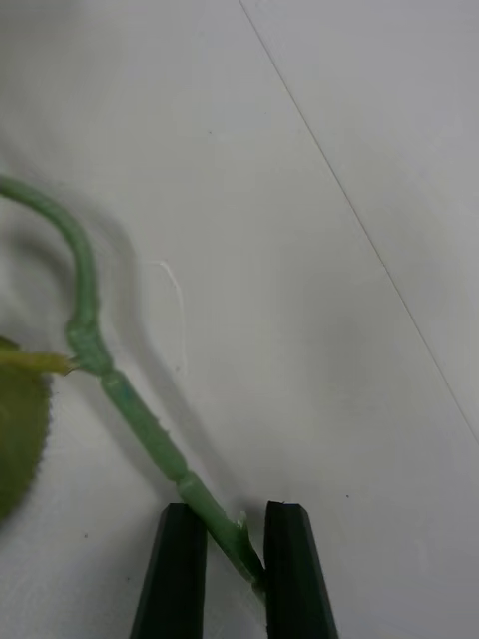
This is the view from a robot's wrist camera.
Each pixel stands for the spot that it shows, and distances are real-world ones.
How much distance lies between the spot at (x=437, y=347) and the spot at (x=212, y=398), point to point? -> ~7.1 cm.
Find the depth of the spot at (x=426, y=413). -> ~11.9 cm.
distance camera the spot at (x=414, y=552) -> ~11.9 cm.
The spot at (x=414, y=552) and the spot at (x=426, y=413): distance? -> ~4.3 cm.
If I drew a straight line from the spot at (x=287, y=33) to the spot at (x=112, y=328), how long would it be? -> ~9.7 cm.
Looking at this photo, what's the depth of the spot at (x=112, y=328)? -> ~10.2 cm.
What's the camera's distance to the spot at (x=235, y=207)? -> ~10.8 cm.
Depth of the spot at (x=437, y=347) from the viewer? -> ~11.9 cm.
